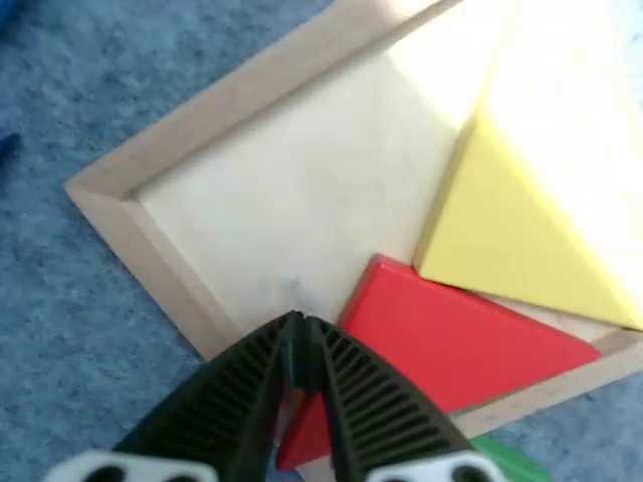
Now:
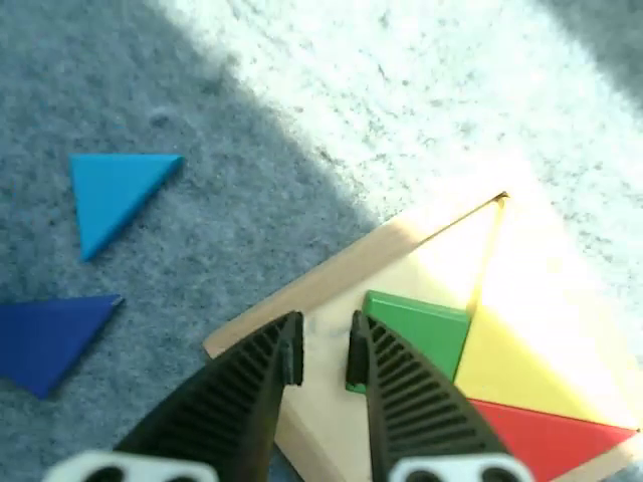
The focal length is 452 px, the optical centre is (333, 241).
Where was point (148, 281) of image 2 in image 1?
[49, 110]
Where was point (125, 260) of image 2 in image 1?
[13, 76]
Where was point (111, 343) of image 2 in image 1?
[9, 199]
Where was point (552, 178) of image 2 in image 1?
out of view
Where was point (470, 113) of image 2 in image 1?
out of view
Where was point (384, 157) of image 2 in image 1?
out of view
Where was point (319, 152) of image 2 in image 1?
out of view
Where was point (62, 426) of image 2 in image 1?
out of view
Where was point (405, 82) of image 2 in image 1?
out of view
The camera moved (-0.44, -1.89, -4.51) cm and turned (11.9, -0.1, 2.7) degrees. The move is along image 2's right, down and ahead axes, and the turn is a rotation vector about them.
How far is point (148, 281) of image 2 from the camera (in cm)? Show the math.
In image 1: (49, 110)
Lens distortion: small
Without the rotation = (49, 110) rotated by (-11.9, 0.1, -2.7) degrees = (56, 220)
Disparity in x = 56 - 148 = -92 px
Pixels from centre = 56 - 333 = -277 px
Depth = (focal length * move right - pixels from centre * move ahead) / disparity = (452 * (-0.44) - (-277) * (-4.51)) / (-92) = (-198.88 - 1249.27) / (-92) = -1448.15 / (-92) = 15.7 cm
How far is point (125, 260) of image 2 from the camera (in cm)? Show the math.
In image 1: (13, 76)
Lens distortion: small
Without the rotation = (13, 76) rotated by (-11.9, 0.1, -2.7) degrees = (25, 191)
Disparity in x = 25 - 125 = -100 px
Pixels from centre = 25 - 333 = -308 px
Depth = (focal length * move right - pixels from centre * move ahead) / disparity = (452 * (-0.44) - (-308) * (-4.51)) / (-100) = (-198.88 - 1389.08) / (-100) = -1587.96 / (-100) = 15.9 cm
